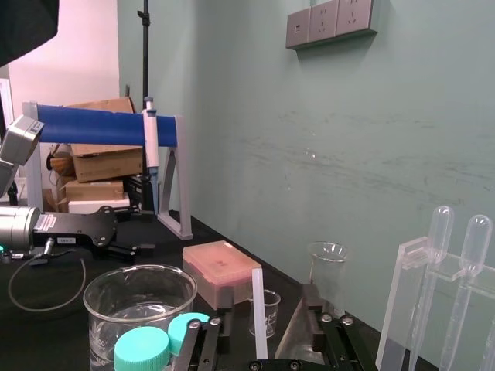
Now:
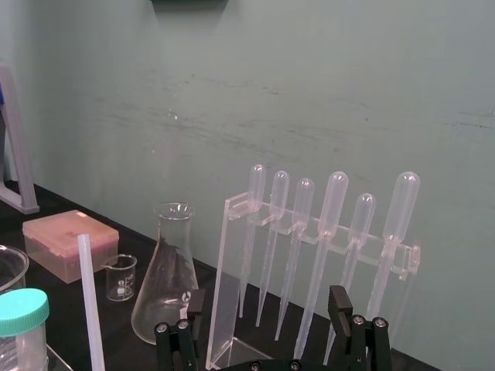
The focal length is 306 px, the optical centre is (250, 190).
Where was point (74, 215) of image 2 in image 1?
[222, 245]
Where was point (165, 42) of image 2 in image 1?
[307, 85]
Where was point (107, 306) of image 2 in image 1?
[248, 340]
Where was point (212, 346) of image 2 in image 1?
out of view
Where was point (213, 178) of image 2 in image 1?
[350, 218]
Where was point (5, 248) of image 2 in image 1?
[180, 271]
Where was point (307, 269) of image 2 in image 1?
[474, 340]
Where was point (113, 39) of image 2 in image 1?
[259, 87]
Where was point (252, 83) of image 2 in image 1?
[400, 117]
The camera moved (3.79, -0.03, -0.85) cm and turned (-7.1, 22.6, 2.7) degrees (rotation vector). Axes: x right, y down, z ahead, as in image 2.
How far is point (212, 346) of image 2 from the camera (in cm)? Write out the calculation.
In image 1: out of view, so can't triangulate
Estimated depth ≈ 31.2 cm
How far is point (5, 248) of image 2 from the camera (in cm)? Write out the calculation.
In image 1: (180, 271)
Lens distortion: small
Corrected for the turn = (180, 271) rotated by (7.1, -22.6, -2.7) degrees = (40, 249)
Parallax in x = 40 - 5 = 35 px
Pixels from centre = 40 - 250 = -210 px
Depth = (focal length · move right - pixels from centre · move ahead) / parallax = (306 · 3.79 - (-210) · (-0.85)) / 35 = (1159.74 - 178.5) / 35 = 981.24 / 35 = 28.0 cm
